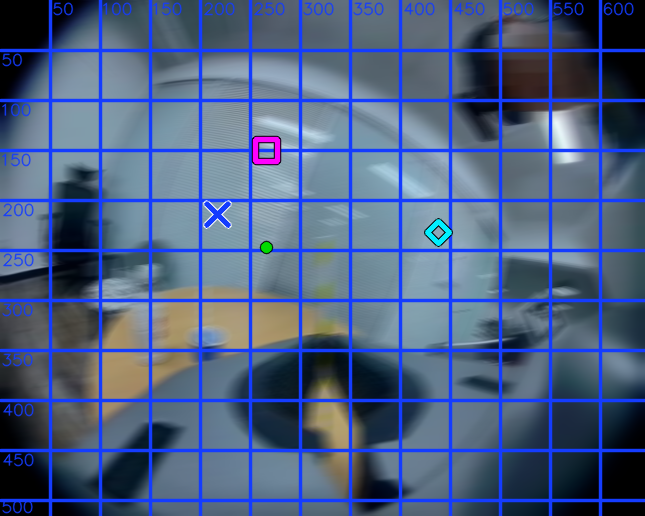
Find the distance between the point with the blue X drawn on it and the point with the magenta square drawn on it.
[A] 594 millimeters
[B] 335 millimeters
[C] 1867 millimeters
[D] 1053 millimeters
A

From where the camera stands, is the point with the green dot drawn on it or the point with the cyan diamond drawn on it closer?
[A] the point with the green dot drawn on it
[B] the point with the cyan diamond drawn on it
A

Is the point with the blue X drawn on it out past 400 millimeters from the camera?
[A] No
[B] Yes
B

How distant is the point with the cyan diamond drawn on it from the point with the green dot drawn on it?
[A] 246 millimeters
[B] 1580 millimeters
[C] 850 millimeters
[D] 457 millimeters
B

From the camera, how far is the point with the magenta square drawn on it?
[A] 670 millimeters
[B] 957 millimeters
B

